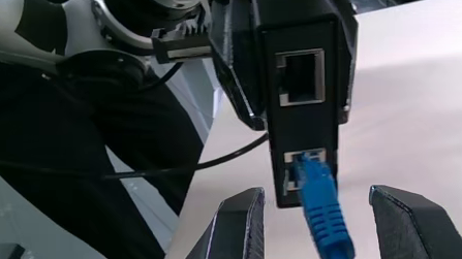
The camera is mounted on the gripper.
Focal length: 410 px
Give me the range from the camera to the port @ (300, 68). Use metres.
0.112m

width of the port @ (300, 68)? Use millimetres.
13mm

